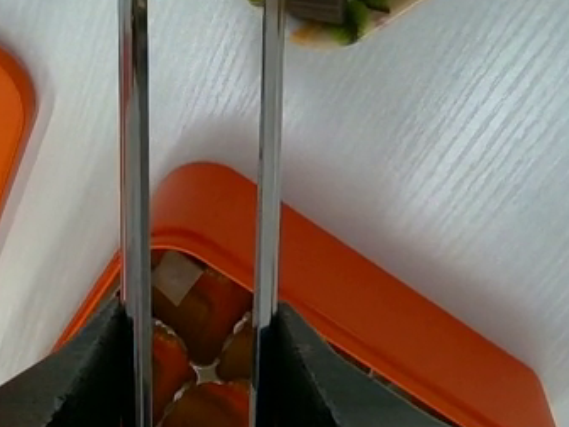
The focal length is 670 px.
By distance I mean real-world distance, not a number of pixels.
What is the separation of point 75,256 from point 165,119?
0.252 ft

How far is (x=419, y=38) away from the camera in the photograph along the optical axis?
22.1cm

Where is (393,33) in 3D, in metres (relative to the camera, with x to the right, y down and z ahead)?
(0.035, -0.058, 0.221)

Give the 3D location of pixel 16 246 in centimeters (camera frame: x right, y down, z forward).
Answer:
(-11.6, 1.4, 27.6)

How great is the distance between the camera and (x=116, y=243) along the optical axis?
270mm

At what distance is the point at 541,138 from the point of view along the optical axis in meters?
0.233

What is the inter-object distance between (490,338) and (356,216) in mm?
75

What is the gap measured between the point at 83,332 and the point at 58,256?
6.82 inches

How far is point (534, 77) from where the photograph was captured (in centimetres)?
22.3

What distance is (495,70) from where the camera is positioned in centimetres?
22.3

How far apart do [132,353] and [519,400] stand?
17.4cm

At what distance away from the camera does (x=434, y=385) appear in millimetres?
221

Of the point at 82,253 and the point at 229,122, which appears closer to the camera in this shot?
the point at 229,122

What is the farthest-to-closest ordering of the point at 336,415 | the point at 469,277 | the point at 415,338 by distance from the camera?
the point at 469,277 > the point at 415,338 > the point at 336,415

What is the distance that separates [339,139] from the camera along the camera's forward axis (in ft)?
0.786

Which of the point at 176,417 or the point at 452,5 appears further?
the point at 176,417

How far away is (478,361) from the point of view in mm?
252
